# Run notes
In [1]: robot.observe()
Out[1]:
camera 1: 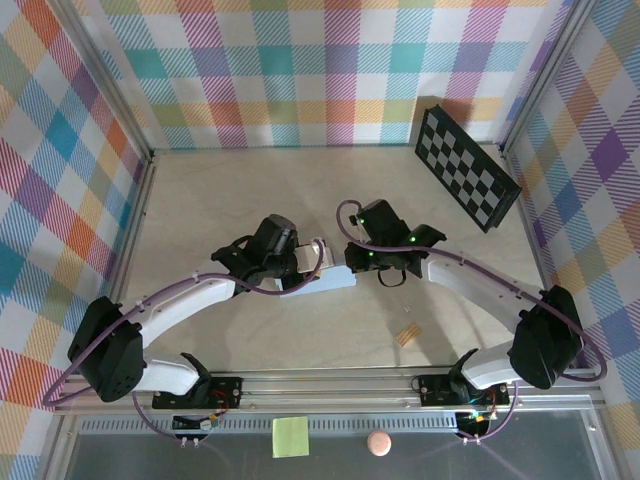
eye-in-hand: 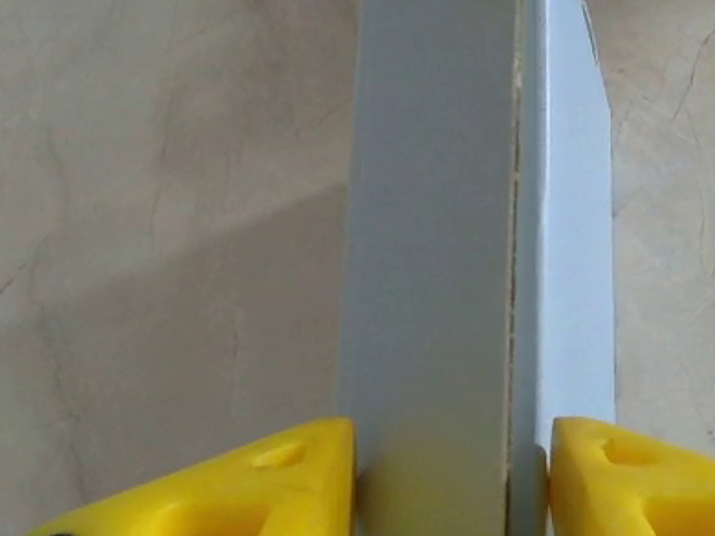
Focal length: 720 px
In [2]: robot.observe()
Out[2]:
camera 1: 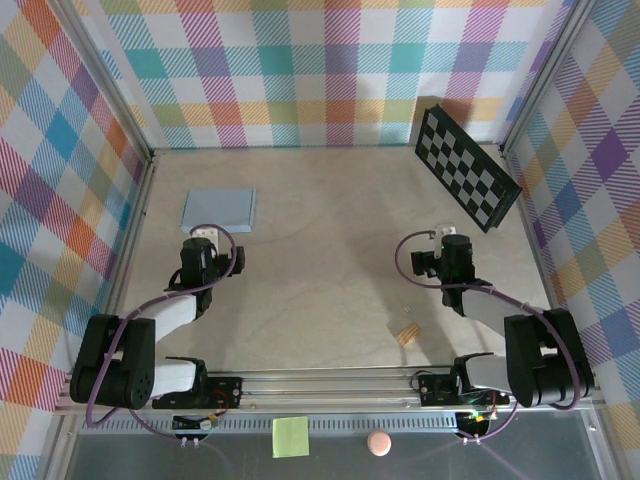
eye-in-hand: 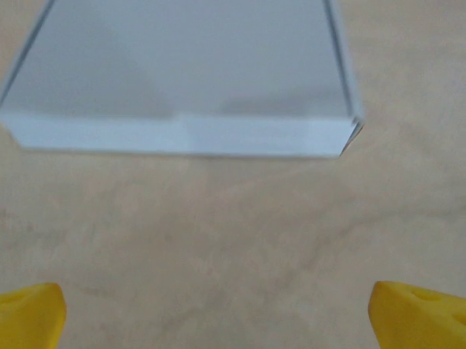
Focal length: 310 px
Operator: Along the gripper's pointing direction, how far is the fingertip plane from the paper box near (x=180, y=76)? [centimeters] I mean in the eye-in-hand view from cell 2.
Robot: 11.7
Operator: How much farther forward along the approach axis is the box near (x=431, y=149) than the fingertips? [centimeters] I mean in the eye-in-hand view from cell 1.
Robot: 2.5
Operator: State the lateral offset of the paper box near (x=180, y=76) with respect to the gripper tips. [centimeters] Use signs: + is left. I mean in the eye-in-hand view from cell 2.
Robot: +2.0
